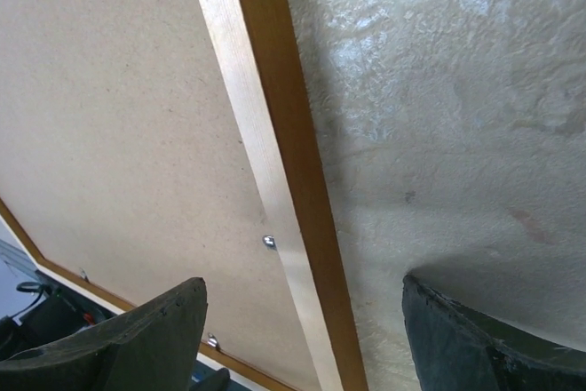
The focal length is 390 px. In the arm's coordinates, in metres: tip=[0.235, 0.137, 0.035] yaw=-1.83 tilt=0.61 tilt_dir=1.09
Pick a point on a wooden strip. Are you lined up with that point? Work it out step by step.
Wooden strip: at (249, 26)
Where the gripper would land if lowered straight down: (309, 280)
Gap right in the picture: about -0.020 m
Gap up in the picture: about 0.089 m
Picture right, in the arm's axes = (cos(yaw), sin(yaw)) = (cos(-1.83), sin(-1.83)) = (-0.256, -0.967)
Picture up, in the arm's axes = (-sin(yaw), cos(yaw)) = (0.967, -0.256)
Move = gap right * picture right + gap up * picture up = -0.020 * (-0.256, -0.967) + 0.089 * (0.967, -0.256) = (0.091, -0.003) m
Goal = tip + move = (0.235, 0.137) + (0.091, -0.003) = (0.326, 0.134) m
Length of the move = sqrt(0.091^2 + (-0.003)^2) = 0.091 m
Lined up (within 0.02 m)? 0.091 >= 0.02, so no
